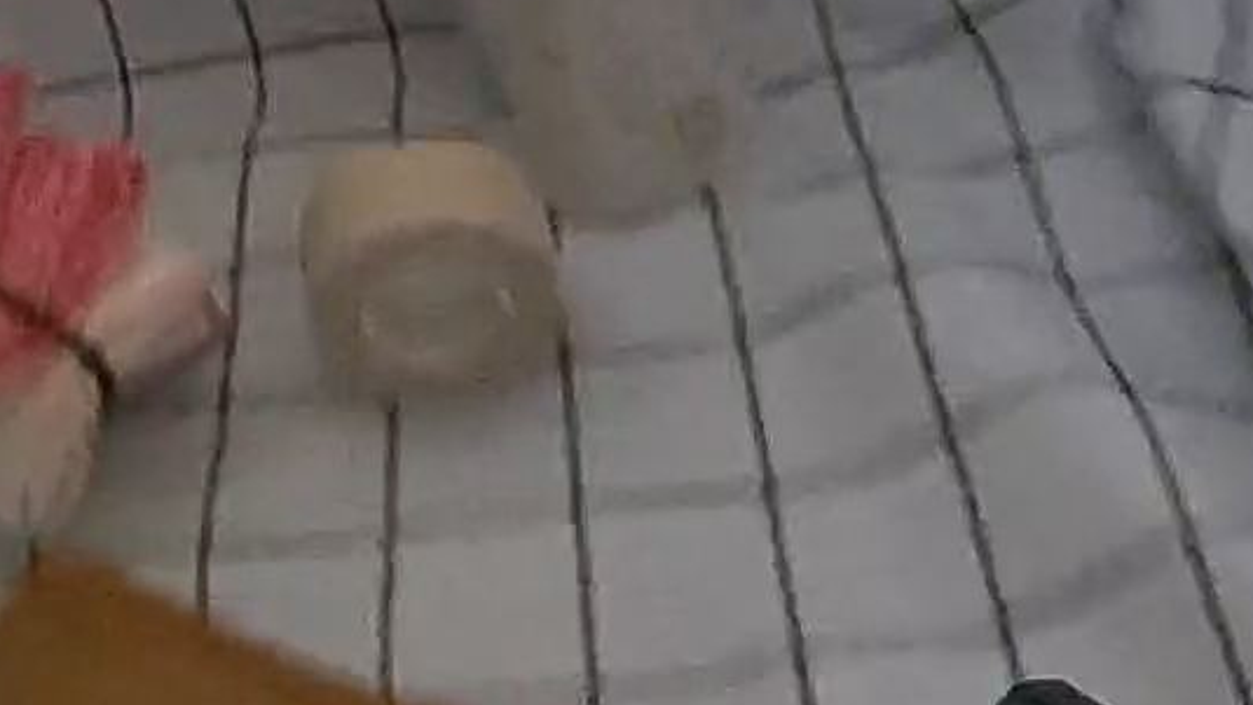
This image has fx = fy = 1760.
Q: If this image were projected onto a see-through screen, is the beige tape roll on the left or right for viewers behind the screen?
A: right
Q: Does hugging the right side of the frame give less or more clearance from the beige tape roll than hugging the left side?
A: more
